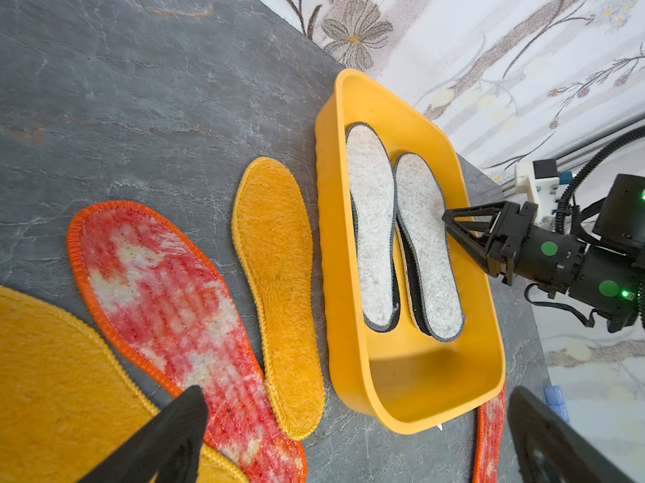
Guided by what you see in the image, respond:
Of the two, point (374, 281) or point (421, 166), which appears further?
point (421, 166)

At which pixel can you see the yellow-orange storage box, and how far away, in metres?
(415,387), 0.321 metres

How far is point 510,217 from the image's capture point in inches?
11.38

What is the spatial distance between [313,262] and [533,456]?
245 millimetres

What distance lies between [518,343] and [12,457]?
653 millimetres

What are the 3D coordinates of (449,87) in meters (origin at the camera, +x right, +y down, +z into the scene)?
(0.239, -0.270, 0.518)

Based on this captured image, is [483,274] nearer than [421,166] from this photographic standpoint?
Yes

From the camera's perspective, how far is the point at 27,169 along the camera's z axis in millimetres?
203

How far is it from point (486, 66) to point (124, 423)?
63.2 cm

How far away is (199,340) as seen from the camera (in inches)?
8.65

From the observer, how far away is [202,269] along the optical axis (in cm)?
23.5

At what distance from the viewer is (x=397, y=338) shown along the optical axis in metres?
0.340

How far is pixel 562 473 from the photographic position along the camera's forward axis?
0.202 ft

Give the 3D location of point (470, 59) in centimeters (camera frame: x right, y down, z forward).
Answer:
(25.6, -29.3, 47.1)

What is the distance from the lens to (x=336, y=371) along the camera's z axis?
257mm

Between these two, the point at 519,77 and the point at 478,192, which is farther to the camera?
the point at 478,192

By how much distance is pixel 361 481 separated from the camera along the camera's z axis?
0.266 m

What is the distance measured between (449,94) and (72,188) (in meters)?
0.564
